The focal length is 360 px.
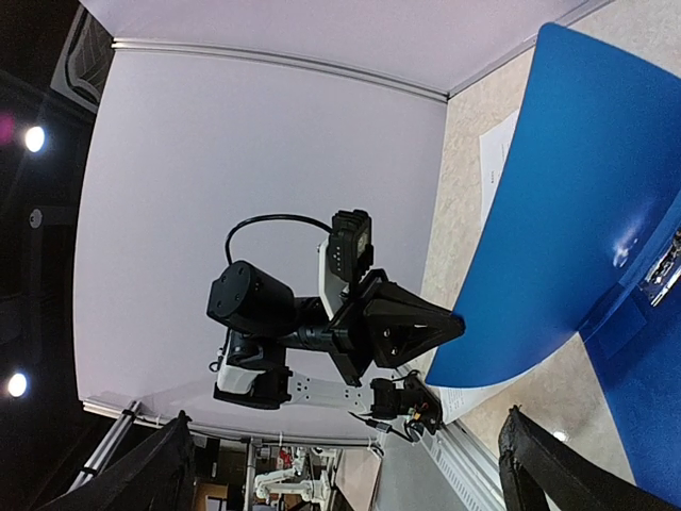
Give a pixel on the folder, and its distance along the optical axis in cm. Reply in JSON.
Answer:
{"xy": [575, 213], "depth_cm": 19.7}

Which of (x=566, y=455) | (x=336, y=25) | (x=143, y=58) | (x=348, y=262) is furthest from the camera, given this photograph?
(x=143, y=58)

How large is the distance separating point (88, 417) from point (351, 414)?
3144mm

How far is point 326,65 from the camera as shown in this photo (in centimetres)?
85.6

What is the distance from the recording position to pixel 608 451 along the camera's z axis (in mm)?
290

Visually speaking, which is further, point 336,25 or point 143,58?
point 143,58

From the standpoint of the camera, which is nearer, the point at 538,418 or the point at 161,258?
the point at 538,418

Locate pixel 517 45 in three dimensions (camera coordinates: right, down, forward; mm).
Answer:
(340, -405, 567)

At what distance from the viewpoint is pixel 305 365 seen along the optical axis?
0.935 metres

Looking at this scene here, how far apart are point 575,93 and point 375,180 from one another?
0.777m

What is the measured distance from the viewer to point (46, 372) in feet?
6.916

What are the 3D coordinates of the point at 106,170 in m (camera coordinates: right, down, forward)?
(-0.609, -0.216, 0.789)

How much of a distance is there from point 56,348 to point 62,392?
16.24 inches

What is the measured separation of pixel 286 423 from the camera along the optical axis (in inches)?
37.26

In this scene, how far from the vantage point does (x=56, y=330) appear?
2.247m

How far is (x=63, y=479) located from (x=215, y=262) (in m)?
3.093

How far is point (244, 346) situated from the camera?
1.246ft

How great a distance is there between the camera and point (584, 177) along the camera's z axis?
183 mm
